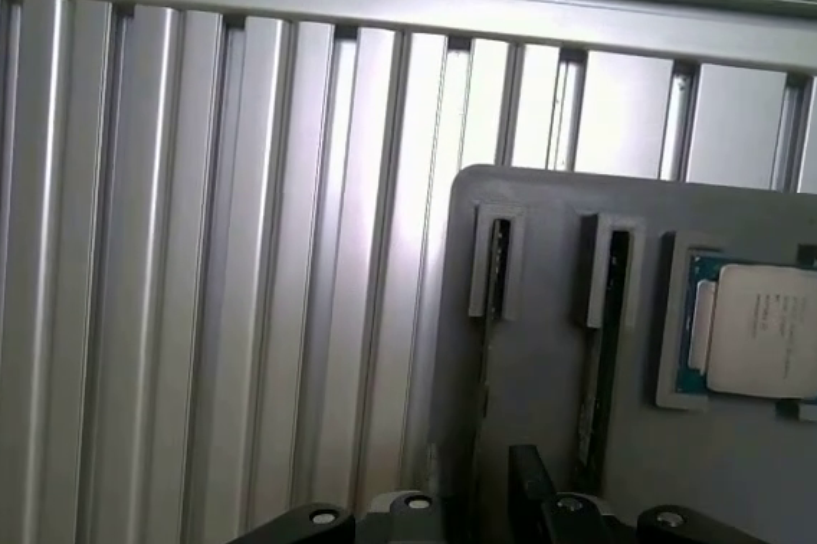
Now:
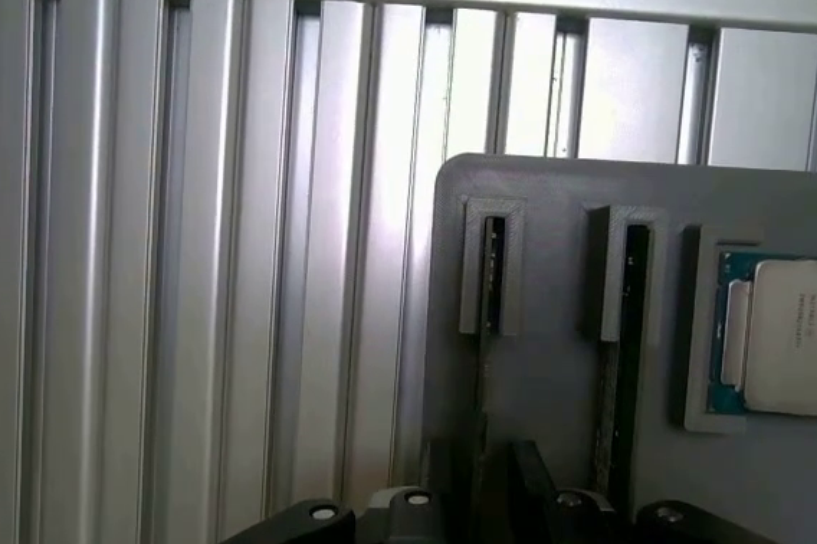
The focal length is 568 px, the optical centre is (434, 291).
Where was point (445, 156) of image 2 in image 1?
[460, 165]
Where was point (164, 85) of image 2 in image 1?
[219, 95]
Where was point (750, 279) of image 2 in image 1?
[715, 280]
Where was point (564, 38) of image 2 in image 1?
[566, 65]
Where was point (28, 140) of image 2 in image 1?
[99, 138]
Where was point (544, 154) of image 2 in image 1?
[545, 166]
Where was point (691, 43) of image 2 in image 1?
[675, 74]
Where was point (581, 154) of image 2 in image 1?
[577, 167]
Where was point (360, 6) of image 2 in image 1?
[391, 34]
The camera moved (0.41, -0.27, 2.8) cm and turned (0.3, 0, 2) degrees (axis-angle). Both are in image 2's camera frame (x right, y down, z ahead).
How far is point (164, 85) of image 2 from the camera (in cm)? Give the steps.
In image 1: (219, 95)
Lens distortion: small
Without the rotation = (219, 95) rotated by (-0.3, 0, -2) degrees = (213, 106)
Disparity in x = 213 - 164 = 49 px
Pixels from centre = 213 - 434 = -221 px
Depth = (focal length · move right - pixels from centre · move ahead) / disparity = (568 · 0.41 - (-221) · 2.8) / 49 = (232.88 - (-618.8)) / 49 = 851.68 / 49 = 17.4 cm
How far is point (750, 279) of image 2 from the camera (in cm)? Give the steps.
In image 1: (715, 280)
Lens distortion: small
Without the rotation = (715, 280) rotated by (-0.3, 0, -2) degrees = (714, 273)
Disparity in x = 714 - 750 = -36 px
Pixels from centre = 714 - 434 = 280 px
Depth = (focal length · move right - pixels from centre · move ahead) / disparity = (568 · 0.41 - 280 · 2.8) / (-36) = (232.88 - 784) / (-36) = -551.12 / (-36) = 15.3 cm
